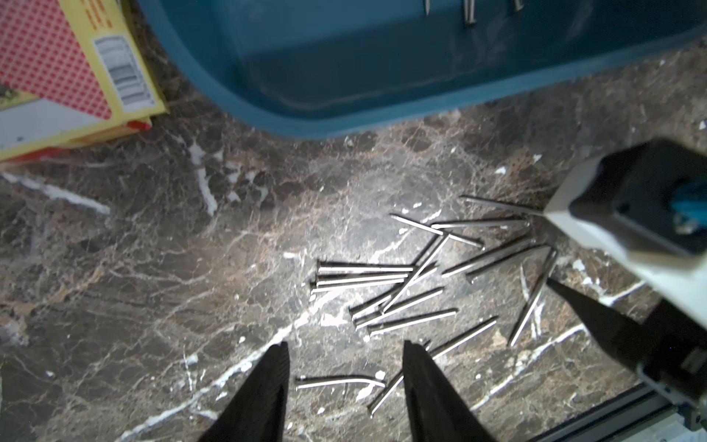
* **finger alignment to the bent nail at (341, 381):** 0.5 centimeters to the left, then 10.4 centimeters down
